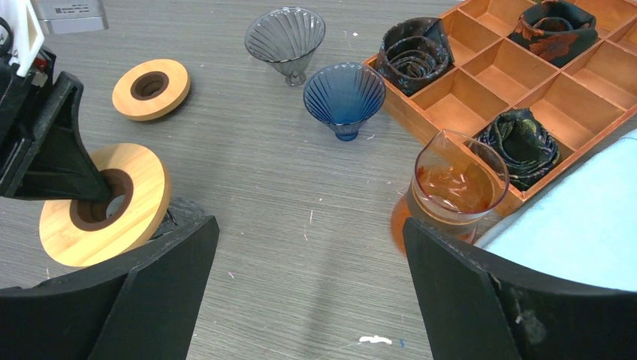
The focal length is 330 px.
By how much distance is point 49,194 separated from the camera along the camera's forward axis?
260mm

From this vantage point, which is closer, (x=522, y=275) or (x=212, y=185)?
(x=522, y=275)

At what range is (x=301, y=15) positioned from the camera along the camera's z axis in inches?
17.74

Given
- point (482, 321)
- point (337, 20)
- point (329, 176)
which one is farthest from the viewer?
point (337, 20)

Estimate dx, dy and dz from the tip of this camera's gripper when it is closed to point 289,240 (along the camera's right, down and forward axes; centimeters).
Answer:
(-2.6, 4.8, 23.3)

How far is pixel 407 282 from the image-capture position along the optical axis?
34.5 cm

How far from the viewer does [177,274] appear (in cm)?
10.7

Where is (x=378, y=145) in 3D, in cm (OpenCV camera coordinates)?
(8.4, -5.1, 42.9)

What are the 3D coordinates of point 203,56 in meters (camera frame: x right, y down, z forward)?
(-0.190, -0.219, 0.553)

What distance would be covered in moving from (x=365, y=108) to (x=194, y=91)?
0.281 meters

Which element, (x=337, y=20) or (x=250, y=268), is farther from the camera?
(x=337, y=20)

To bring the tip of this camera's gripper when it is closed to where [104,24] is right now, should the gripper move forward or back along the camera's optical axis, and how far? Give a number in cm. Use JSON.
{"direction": "forward", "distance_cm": 8.4}

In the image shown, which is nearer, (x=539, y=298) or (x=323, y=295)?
(x=539, y=298)

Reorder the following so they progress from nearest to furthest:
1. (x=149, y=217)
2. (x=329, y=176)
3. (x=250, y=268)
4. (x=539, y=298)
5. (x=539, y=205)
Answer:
1. (x=539, y=298)
2. (x=149, y=217)
3. (x=539, y=205)
4. (x=250, y=268)
5. (x=329, y=176)

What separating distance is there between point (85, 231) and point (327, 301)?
0.236 metres

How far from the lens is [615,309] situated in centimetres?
4.6

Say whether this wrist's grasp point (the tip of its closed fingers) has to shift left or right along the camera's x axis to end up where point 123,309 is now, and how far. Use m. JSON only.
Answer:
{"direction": "left", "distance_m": 0.043}

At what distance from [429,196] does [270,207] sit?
0.680 feet

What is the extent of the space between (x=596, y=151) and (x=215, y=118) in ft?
1.642

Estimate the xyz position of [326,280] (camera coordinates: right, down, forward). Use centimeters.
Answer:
(1.3, 10.5, 35.6)

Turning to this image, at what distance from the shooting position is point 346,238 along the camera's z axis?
0.375 metres

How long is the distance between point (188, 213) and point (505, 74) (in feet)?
1.555

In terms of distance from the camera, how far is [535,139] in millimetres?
308

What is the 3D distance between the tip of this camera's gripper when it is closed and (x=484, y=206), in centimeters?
17.6

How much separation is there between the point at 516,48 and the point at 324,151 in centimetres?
28.3

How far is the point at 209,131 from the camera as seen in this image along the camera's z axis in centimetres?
47.3

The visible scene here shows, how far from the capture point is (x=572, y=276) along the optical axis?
0.280m
